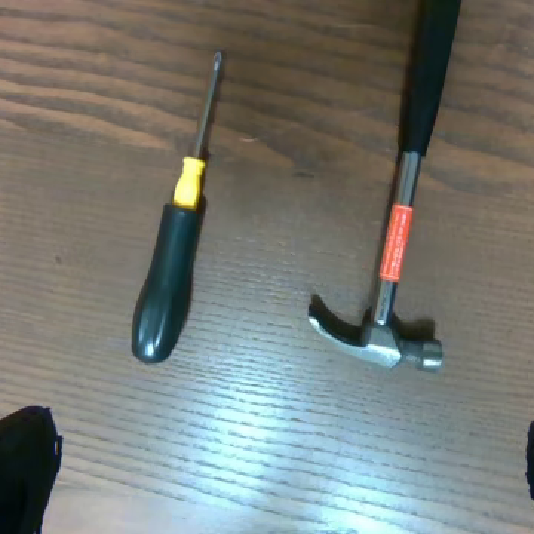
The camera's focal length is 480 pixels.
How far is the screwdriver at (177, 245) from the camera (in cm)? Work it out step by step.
True size ≈ 14.6 cm
Edge pixels: (148, 362), (222, 67)
Size in the image = √((222 − 148)² + (362 − 67)²) = 304 px
Depth = focal length × true size / size in the image = 480 × 14.6 / 304 = 23.1 cm
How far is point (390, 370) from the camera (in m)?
0.244
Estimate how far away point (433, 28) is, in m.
0.220
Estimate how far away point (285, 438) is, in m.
0.249
